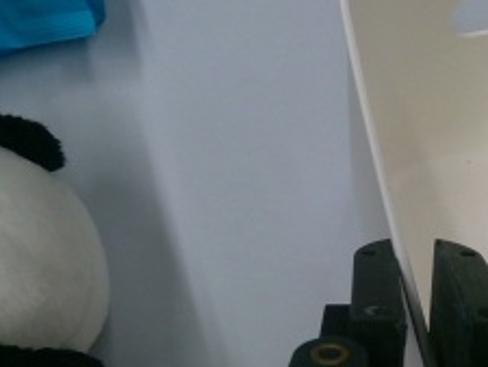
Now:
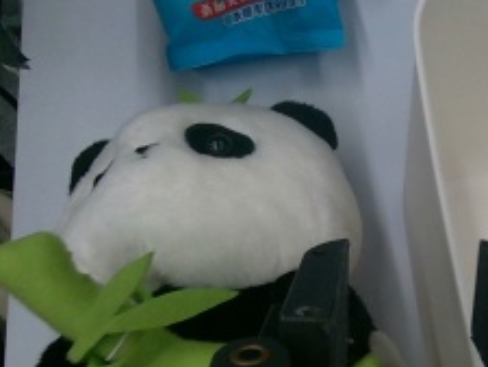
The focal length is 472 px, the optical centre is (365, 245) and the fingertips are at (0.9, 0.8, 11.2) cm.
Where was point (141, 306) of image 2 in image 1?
out of view
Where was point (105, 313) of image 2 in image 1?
out of view
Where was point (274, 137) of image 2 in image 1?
out of view
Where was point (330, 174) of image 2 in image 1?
[22, 210]
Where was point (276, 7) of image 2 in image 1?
out of view
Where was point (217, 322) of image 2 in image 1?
out of view
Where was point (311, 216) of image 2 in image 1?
out of view
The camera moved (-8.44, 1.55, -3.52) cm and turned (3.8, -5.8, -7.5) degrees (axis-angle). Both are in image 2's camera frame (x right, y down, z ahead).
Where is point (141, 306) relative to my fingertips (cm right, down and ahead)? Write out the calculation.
In image 1: out of view, so can't triangulate
Depth ≈ 13.4 cm
Right of the camera = (x - centre x) × depth / focal length = (141 - 365) × 13.4 / 472 = -6.4 cm
Down from the camera = (y - centre y) × depth / focal length = (306 - 245) × 13.4 / 472 = 1.7 cm
Offset = (right, down, depth) - fingertips = (-6.4, 1.7, 13.4) - (0.9, 0.8, 11.2) = (-7.3, 0.9, 2.2) cm
Between the fingers? no
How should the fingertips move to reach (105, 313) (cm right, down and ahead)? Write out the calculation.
In image 1: out of view, so can't triangulate
Depth ≈ 13.2 cm
Right of the camera = (x - centre x) × depth / focal length = (105 - 365) × 13.2 / 472 = -7.3 cm
Down from the camera = (y - centre y) × depth / focal length = (313 - 245) × 13.2 / 472 = 1.9 cm
Offset = (right, down, depth) - fingertips = (-7.3, 1.9, 13.2) - (0.9, 0.8, 11.2) = (-8.2, 1.1, 2.0) cm
Between the fingers? no
